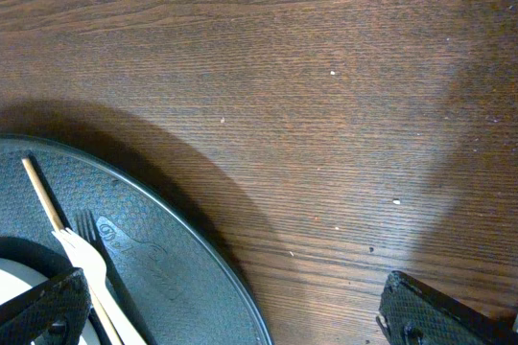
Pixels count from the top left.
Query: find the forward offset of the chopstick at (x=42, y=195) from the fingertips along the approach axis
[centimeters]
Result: Around 14.0 centimeters
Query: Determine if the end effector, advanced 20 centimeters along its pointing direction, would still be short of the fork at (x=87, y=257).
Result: No
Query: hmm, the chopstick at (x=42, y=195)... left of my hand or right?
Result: Left
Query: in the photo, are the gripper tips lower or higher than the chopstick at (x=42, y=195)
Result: Lower
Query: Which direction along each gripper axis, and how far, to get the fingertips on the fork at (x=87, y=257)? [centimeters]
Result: Left by 12.1 centimeters, down by 9.7 centimeters and forward by 12.8 centimeters
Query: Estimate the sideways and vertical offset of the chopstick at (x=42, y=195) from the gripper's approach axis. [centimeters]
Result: Left by 15.2 centimeters and down by 4.7 centimeters
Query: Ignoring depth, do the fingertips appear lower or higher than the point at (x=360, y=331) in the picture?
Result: Higher
